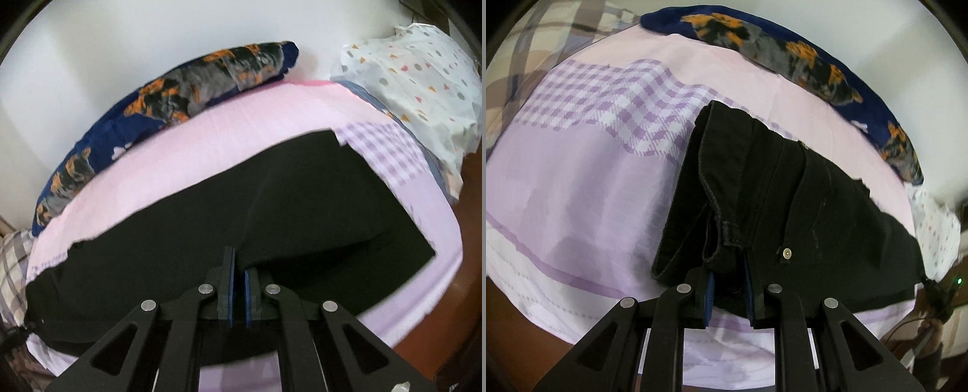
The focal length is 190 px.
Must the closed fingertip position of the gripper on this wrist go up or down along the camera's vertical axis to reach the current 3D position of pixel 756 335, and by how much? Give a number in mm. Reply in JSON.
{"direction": "down", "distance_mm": 87}

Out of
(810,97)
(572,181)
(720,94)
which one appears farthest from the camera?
(810,97)

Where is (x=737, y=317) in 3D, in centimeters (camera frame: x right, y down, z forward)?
(0.8, 10.0, 14.1)

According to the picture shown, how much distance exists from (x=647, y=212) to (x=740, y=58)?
0.349 meters

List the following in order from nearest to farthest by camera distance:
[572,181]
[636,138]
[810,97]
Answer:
[572,181] → [636,138] → [810,97]

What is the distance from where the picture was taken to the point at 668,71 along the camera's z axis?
201 millimetres

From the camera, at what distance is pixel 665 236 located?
139 mm

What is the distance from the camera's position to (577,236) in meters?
0.112

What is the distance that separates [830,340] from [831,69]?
0.483 metres

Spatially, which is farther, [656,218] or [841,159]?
[841,159]

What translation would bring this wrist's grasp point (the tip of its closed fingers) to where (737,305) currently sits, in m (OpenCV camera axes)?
(0.008, 0.050, 0.008)

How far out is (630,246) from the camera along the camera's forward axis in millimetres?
131

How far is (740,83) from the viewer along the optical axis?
0.259 m

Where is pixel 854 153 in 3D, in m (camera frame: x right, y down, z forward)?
(0.298, -0.120, 0.349)

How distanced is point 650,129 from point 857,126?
0.529 metres

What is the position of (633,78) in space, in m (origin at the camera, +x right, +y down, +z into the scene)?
(-0.113, -0.152, 0.164)

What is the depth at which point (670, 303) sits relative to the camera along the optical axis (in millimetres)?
65

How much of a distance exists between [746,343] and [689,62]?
0.373m

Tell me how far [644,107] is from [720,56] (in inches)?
8.20

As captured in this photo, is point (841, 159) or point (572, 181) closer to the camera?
point (572, 181)

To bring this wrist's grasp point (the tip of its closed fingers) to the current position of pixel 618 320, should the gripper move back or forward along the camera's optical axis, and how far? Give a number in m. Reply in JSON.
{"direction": "back", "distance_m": 0.079}

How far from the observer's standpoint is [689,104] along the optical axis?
20.0cm

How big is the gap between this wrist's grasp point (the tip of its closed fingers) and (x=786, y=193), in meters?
0.073

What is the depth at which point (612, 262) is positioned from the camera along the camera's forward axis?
0.120m

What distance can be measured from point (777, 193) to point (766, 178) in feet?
0.053

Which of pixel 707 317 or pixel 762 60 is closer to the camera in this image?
pixel 707 317

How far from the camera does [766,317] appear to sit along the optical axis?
6.3cm
